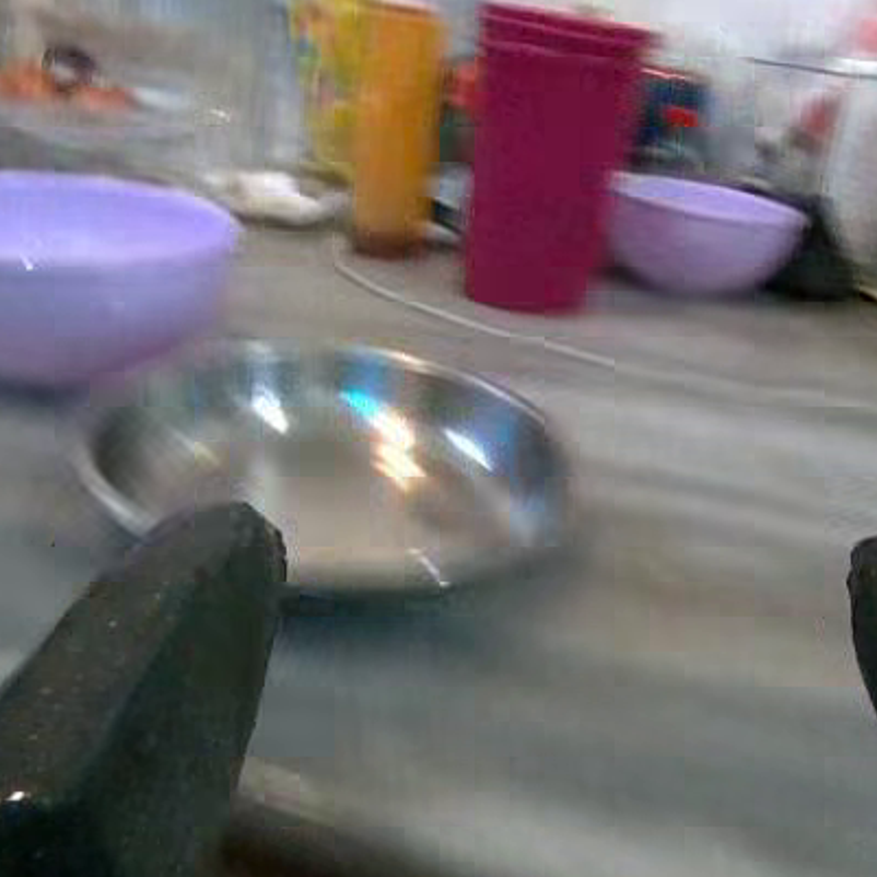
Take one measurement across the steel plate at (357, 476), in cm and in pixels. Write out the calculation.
Real span ~ 14.4 cm
Edge pixels: (79, 476), (569, 476)
Apparent span = 569 - 79 = 490 px
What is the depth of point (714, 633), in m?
0.26
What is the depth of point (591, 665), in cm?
24.0
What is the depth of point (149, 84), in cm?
75.8
